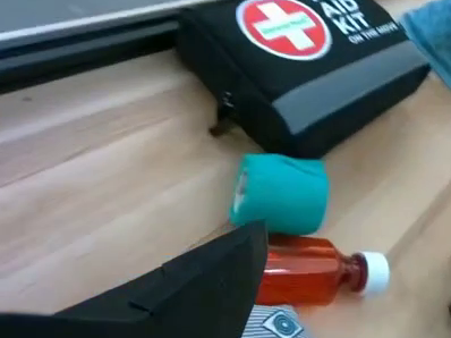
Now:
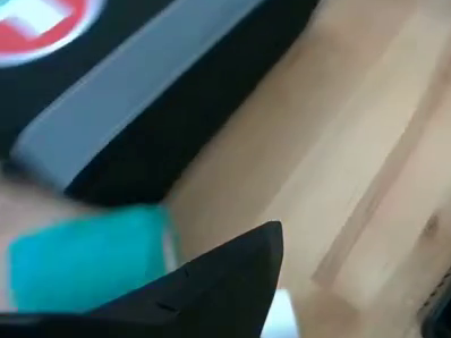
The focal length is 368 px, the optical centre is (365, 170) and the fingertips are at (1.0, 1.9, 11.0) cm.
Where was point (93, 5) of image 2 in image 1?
[326, 45]
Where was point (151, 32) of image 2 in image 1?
[351, 69]
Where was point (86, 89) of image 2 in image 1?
[317, 85]
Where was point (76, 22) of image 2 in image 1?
[316, 50]
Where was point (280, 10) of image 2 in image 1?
[404, 85]
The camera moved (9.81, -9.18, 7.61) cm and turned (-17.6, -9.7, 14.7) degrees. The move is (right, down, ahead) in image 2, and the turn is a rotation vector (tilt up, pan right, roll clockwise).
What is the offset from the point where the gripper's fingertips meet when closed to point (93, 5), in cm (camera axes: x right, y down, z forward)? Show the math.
Match in image 1: (326, 45)
Lens distortion: small
Without the rotation = (326, 45) rotated by (17.6, 9.7, -14.7) degrees = (336, -88)
Shift in x = 336 - 93 = 243 px
Pixels from centre = 336 - 365 = -29 px
Depth = (focal length * move right - pixels from centre * move ahead) / shift = (368 * 9.81 - (-29) * 7.61) / 243 = (3610.08 - (-220.69)) / 243 = 3830.77 / 243 = 15.8 cm
Right of the camera ~ -11.9 cm
Down from the camera ~ -7.2 cm
From the fingertips = (right, down, depth) - fingertips = (-11.9, -7.2, 15.8) - (1.0, 1.9, 11.0) = (-12.9, -9.1, 4.8) cm
If I closed now, would that point be between the fingertips? no
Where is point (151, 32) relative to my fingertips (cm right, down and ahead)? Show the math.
Match in image 1: (351, 69)
Lens distortion: small
Without the rotation = (351, 69) rotated by (17.6, 9.7, -14.7) degrees = (371, -68)
Shift in x = 371 - 151 = 220 px
Pixels from centre = 371 - 365 = 6 px
Depth = (focal length * move right - pixels from centre * move ahead) / shift = (368 * 9.81 - 6 * 7.61) / 220 = (3610.08 - 45.66) / 220 = 3564.42 / 220 = 16.2 cm
Right of the camera ~ -9.6 cm
Down from the camera ~ -6.1 cm
From the fingertips = (right, down, depth) - fingertips = (-9.6, -6.1, 16.2) - (1.0, 1.9, 11.0) = (-10.6, -8.0, 5.2) cm
If I closed now, would that point be between the fingertips? no
